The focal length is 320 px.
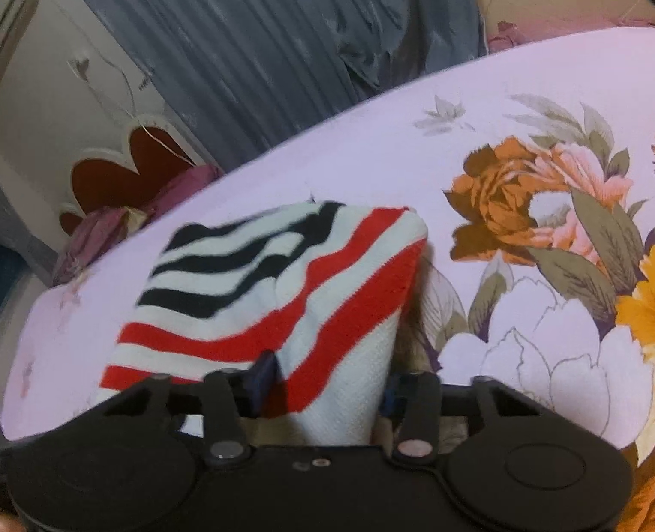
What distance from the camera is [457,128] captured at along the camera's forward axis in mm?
241

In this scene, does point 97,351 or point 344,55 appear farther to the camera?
point 344,55

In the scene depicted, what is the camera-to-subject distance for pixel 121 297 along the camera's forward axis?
386mm

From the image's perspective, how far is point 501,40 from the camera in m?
0.921

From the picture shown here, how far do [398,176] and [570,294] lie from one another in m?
0.158

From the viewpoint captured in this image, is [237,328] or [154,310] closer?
[237,328]

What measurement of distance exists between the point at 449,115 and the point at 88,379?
51.5cm

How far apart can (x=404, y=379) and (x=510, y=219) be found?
0.414ft

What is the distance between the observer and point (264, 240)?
0.666ft

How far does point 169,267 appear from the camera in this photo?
0.742ft

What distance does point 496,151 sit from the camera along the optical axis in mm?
202

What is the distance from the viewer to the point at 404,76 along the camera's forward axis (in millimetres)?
1059

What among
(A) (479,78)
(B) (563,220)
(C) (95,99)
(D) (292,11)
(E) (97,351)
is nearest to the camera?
(B) (563,220)

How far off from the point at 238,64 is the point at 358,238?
53.38 inches

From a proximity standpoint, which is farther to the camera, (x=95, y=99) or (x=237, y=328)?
(x=95, y=99)

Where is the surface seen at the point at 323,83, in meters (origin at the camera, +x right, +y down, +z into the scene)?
(-0.014, -0.777, 1.204)

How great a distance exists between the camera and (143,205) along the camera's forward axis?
1.677 meters

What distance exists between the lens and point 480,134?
0.727ft

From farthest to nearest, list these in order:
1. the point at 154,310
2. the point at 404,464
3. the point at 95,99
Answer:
the point at 95,99
the point at 154,310
the point at 404,464

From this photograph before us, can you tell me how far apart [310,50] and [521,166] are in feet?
4.060

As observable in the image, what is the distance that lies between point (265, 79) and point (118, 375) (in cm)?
135.5

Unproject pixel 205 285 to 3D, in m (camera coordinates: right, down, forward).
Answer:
(-0.081, 0.012, 0.202)

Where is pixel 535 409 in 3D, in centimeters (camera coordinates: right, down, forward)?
(5.5, 3.7, 6.5)
